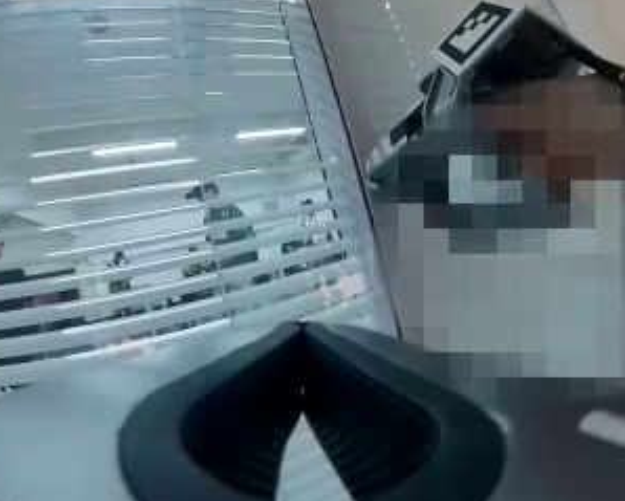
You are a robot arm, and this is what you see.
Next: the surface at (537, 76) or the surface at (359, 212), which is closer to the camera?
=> The surface at (537, 76) is closer.
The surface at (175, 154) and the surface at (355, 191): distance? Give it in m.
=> Looks like 0.172 m.
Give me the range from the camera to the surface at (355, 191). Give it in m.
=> Roughly 0.307 m.
